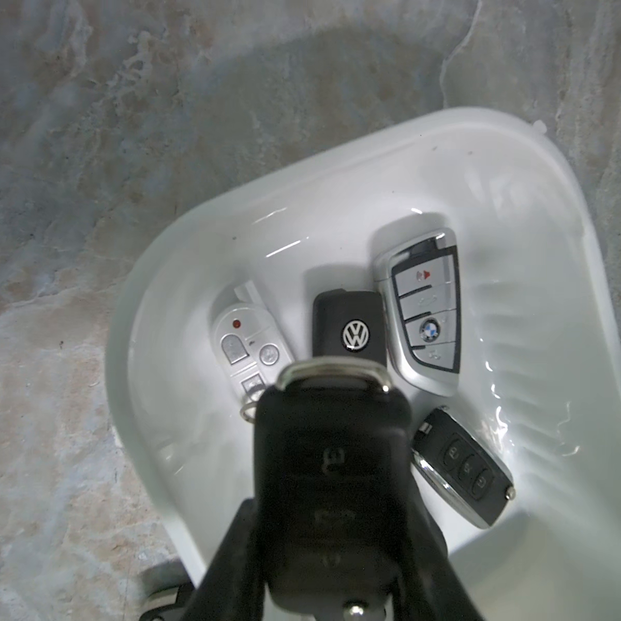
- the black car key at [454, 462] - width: 1.2 inches
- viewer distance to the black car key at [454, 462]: 6.7 inches
